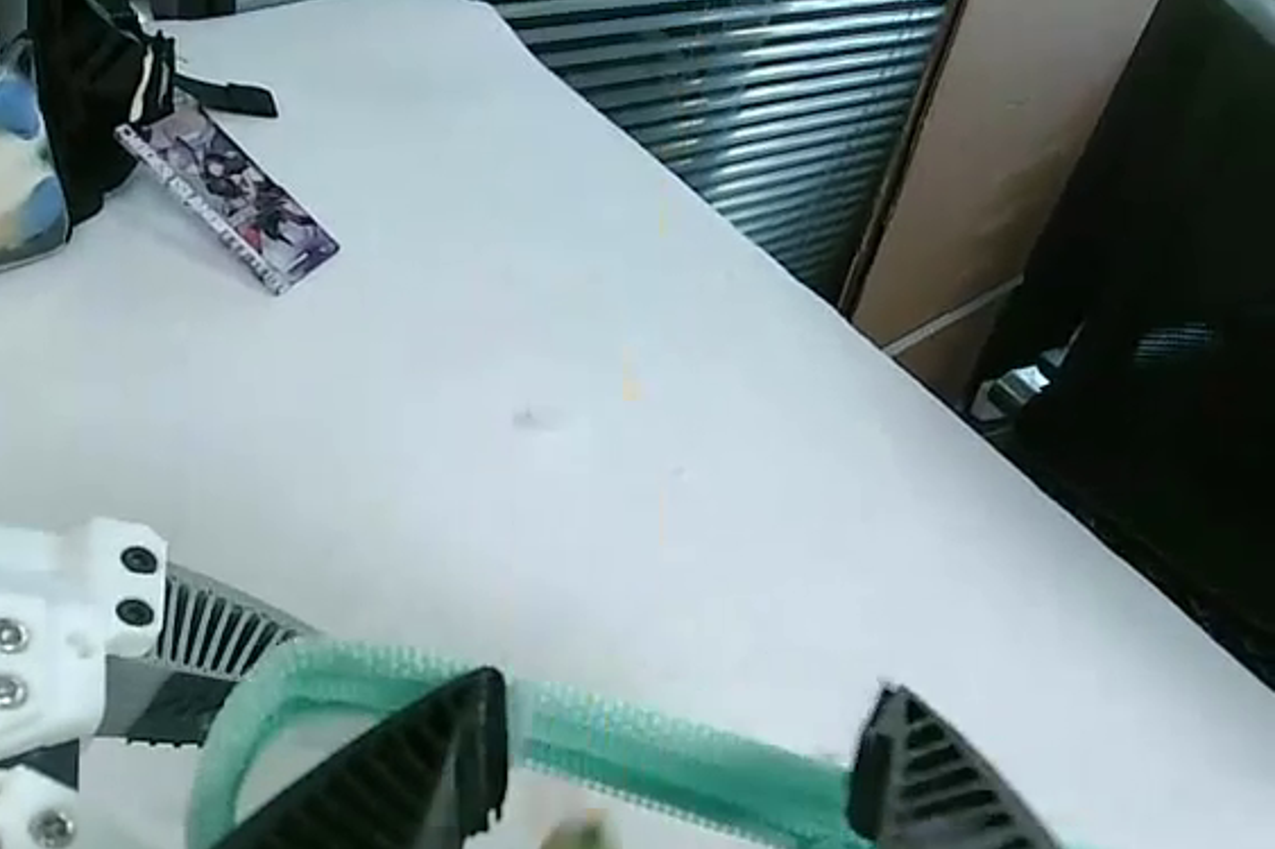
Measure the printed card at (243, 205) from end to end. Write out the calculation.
True size ≈ 9.6 cm
Opposite edges: (159, 121), (311, 273)
Size in pixels = √((311 - 159)² + (273 - 121)²) = 215 px
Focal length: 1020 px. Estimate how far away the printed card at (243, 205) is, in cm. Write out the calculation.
Depth = focal length × true size / size in pixels = 1020 × 9.6 / 215 = 45.5 cm
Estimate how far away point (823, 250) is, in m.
1.339
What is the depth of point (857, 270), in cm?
119.5
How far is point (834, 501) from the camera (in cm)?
48.2
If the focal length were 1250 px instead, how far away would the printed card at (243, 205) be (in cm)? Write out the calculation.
Depth = focal length × true size / size in pixels = 1250 × 9.6 / 215 = 55.8 cm
